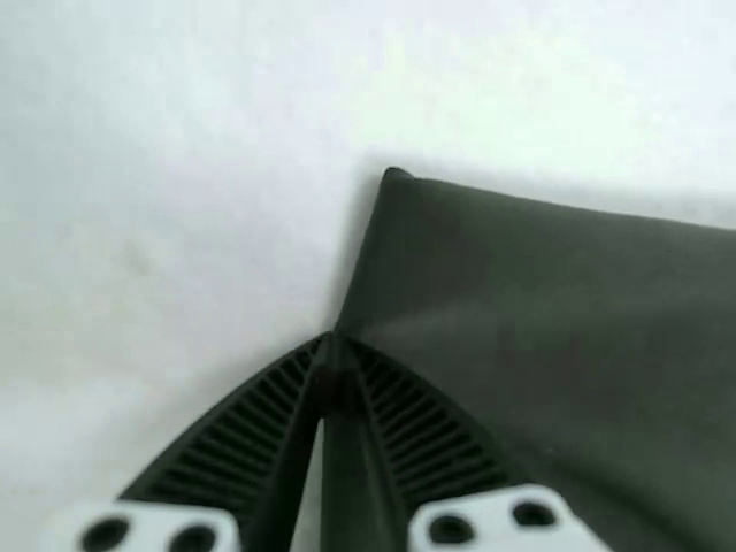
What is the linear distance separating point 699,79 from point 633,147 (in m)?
0.024

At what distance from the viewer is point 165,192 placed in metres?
0.122

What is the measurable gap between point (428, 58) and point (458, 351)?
7.2cm

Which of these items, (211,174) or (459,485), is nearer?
(459,485)

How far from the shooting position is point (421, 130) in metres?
0.125

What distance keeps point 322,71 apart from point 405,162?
1.12 inches

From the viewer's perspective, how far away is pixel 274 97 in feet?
0.394

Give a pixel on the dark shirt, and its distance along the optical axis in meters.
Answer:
(552, 334), 0.135 meters

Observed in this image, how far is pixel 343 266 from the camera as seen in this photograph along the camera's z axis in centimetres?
13.0

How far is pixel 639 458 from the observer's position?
140mm

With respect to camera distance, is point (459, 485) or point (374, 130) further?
point (374, 130)

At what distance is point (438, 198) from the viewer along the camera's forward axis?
0.129 m

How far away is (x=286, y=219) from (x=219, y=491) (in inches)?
2.56

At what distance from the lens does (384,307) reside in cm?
13.2

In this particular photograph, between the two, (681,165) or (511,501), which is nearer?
(511,501)

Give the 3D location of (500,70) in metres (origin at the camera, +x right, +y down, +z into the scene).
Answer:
(0.032, -0.049, 0.124)

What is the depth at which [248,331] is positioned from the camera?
5.10 inches

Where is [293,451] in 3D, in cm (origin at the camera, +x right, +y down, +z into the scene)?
(-1.4, 3.3, 9.7)
